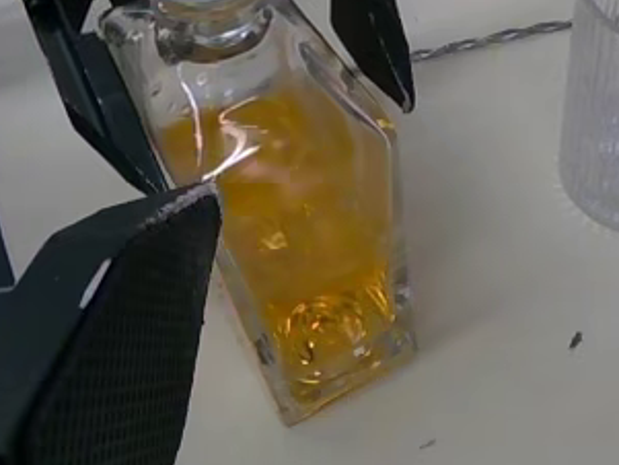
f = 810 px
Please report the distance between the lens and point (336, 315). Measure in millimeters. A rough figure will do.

247 mm

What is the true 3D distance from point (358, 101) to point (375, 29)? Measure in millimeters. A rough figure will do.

44 mm

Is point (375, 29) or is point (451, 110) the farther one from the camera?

point (451, 110)

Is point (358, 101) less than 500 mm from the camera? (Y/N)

Y

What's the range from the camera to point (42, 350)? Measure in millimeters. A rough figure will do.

67 mm

